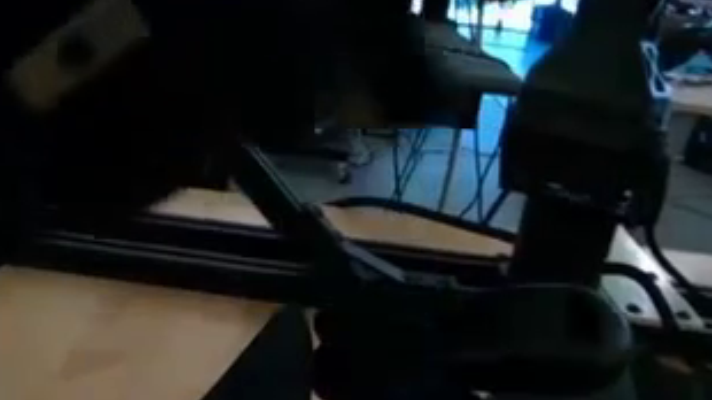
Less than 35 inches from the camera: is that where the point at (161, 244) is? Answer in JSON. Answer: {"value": true}
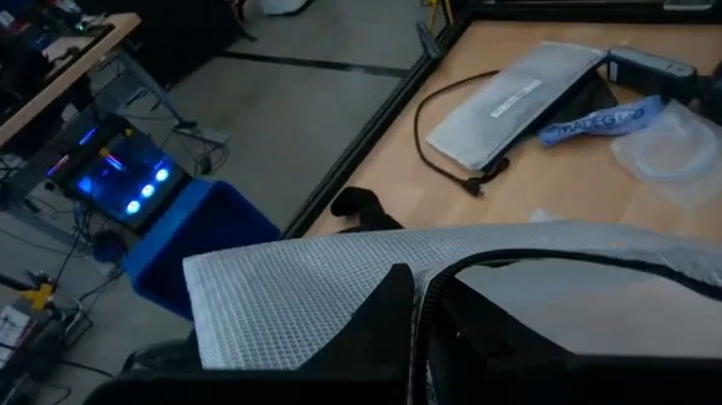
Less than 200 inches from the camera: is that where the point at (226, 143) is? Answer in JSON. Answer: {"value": true}
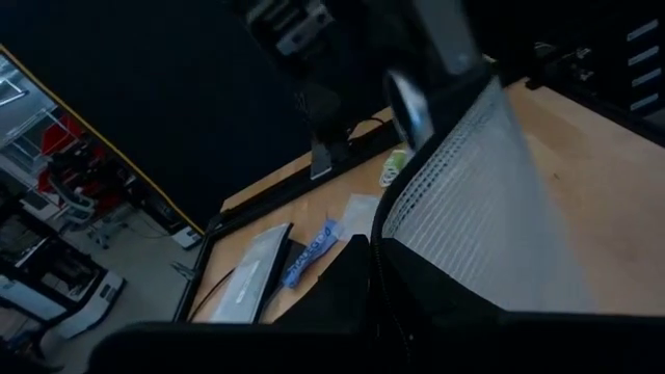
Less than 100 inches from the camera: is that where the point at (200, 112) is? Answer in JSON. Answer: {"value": true}
